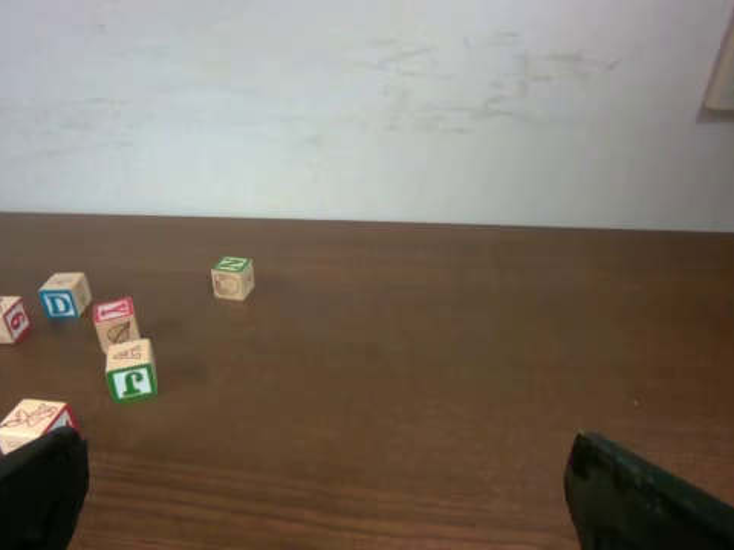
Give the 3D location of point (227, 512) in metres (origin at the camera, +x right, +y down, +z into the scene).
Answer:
(-0.078, 0.133, 0.271)

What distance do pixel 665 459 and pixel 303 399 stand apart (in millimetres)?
232

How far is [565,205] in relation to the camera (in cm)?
61.3

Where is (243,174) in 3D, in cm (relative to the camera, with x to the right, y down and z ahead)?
(-15.4, -12.5, 60.8)

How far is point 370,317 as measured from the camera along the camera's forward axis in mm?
445

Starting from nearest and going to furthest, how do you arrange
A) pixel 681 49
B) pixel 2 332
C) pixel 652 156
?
1. pixel 2 332
2. pixel 681 49
3. pixel 652 156

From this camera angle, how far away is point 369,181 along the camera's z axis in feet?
1.986

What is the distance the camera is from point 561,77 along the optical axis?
542mm

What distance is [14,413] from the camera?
0.931ft

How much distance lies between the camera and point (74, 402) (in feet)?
1.107

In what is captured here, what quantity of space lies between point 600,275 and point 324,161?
0.326 metres

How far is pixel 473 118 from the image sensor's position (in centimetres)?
56.6

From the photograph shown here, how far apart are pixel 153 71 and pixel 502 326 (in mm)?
470

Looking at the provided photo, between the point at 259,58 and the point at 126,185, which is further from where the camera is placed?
the point at 126,185

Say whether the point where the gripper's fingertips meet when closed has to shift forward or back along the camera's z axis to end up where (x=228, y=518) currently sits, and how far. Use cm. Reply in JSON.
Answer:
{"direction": "forward", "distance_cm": 17.4}

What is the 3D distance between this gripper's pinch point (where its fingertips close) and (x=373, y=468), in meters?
0.224

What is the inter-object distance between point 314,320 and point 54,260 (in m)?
0.319

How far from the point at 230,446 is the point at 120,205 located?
17.75 inches

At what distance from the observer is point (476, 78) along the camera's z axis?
21.45 inches

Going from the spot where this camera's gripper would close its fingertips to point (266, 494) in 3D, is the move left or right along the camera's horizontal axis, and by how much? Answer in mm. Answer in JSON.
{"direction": "left", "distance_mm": 50}

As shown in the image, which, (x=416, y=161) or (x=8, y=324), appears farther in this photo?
(x=416, y=161)

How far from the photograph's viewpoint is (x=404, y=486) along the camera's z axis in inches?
11.51

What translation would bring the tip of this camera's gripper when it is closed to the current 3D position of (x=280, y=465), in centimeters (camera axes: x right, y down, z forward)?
(-4.5, 8.2, 20.6)

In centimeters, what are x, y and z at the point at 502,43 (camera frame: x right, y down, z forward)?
(14.0, -24.2, 52.7)

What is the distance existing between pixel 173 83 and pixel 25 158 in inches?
9.32

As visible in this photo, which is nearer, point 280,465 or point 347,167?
point 280,465

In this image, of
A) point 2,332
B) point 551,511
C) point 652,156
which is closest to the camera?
point 551,511
